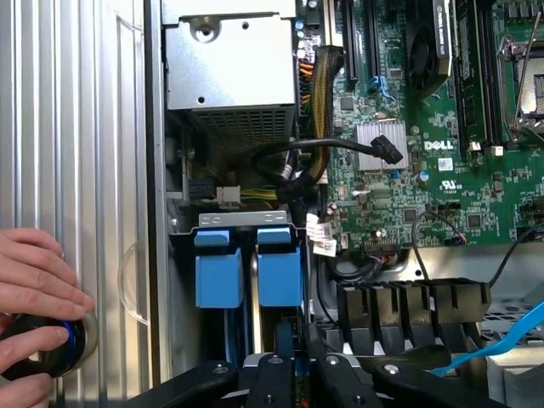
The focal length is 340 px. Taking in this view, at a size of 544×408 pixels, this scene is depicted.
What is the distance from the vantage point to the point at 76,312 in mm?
285

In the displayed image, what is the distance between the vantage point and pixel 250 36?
0.543 feet

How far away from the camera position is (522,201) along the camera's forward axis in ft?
1.01

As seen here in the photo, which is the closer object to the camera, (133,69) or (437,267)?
(437,267)

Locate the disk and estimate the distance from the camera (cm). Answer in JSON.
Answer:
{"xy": [279, 269], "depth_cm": 16.9}

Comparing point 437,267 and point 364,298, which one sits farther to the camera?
point 437,267

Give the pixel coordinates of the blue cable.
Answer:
(510, 337)

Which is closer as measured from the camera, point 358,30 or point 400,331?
point 400,331

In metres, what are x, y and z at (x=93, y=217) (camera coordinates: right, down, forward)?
(-0.179, 0.009, 0.335)

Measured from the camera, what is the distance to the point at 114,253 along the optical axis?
1.091ft

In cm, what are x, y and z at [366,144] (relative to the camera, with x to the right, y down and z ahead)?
(8.7, -5.8, 30.3)

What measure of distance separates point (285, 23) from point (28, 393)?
0.31 metres

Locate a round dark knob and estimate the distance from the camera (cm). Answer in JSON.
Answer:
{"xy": [53, 359], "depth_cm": 27.8}

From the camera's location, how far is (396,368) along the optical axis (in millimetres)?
104

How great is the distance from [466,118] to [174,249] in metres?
0.28

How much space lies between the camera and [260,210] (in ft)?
0.78

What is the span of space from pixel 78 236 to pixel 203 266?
0.23 meters

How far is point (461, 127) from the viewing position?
309mm

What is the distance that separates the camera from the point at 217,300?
0.550ft

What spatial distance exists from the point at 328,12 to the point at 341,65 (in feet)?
0.31
